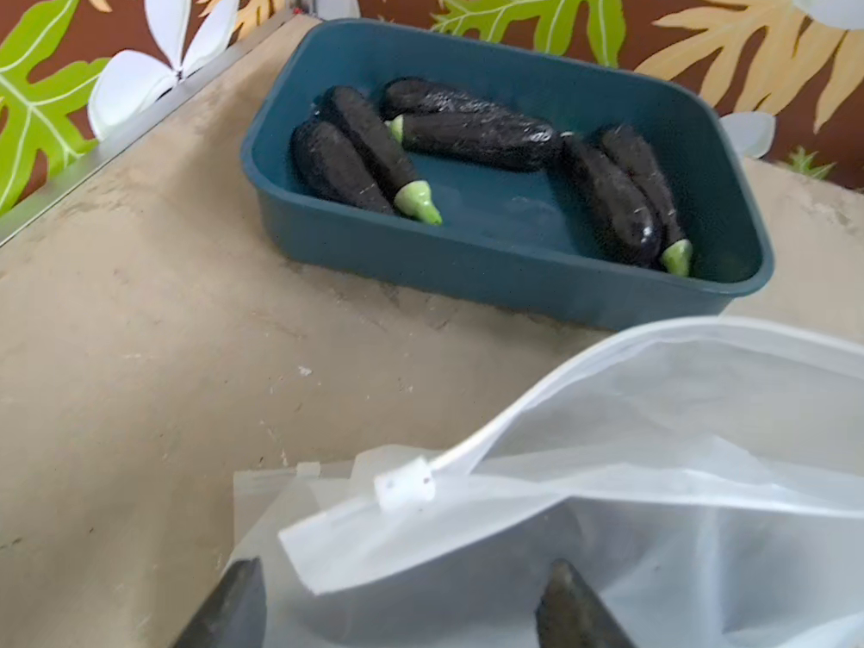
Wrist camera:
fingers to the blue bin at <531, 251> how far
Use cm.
About 26.9 centimeters

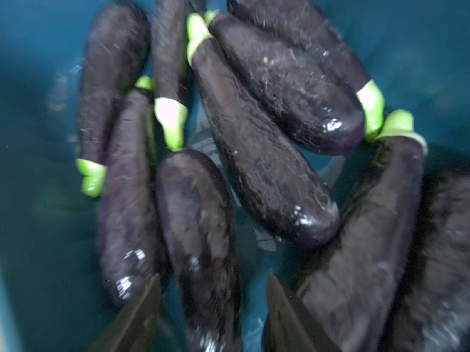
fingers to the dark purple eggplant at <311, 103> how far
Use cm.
About 10.9 centimeters

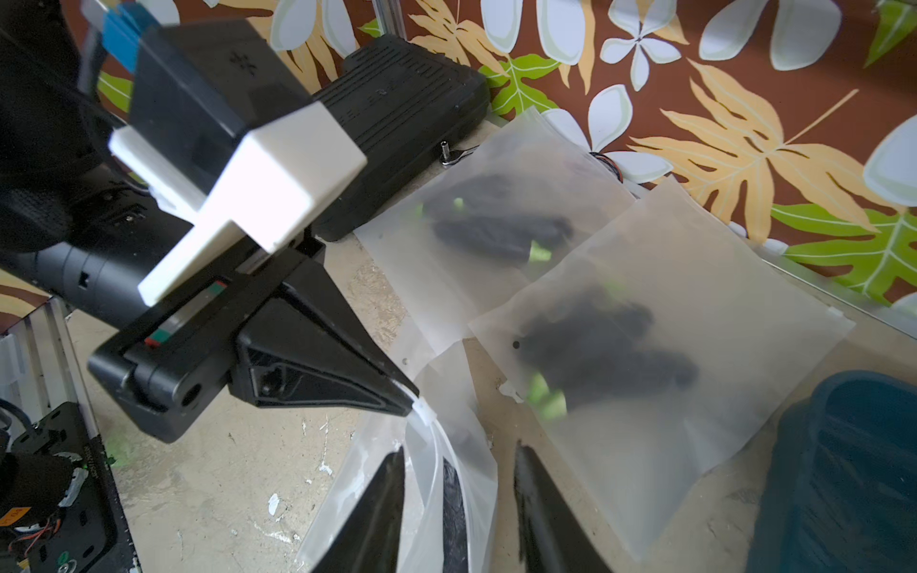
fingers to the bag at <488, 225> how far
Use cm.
About 35.5 centimeters

